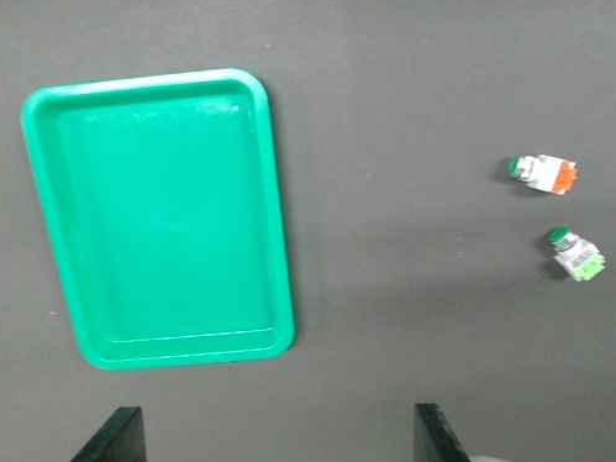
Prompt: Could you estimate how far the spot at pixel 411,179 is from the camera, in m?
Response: About 0.550m from the camera.

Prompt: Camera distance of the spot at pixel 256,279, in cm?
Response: Estimated at 57.9cm.

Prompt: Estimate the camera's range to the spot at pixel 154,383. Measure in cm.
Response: 61.6cm, roughly.

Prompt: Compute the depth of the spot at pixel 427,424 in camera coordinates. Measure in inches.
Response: I'd say 5.2in.

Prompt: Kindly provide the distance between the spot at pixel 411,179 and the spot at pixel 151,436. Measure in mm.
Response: Around 481mm, point to point.

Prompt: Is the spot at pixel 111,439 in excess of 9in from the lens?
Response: no

